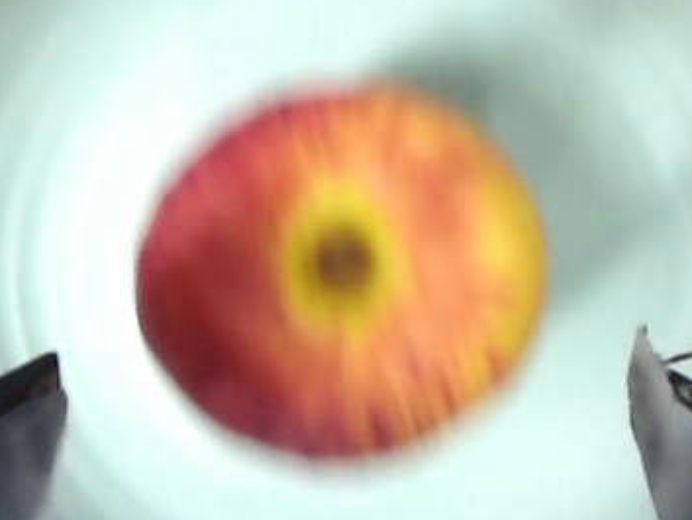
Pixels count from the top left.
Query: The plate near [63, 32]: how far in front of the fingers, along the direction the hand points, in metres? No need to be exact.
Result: 0.08
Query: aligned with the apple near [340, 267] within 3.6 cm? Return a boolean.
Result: True
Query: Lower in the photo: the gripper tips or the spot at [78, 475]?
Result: The spot at [78, 475]
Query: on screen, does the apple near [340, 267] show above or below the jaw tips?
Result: Above
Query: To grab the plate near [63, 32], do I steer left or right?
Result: left
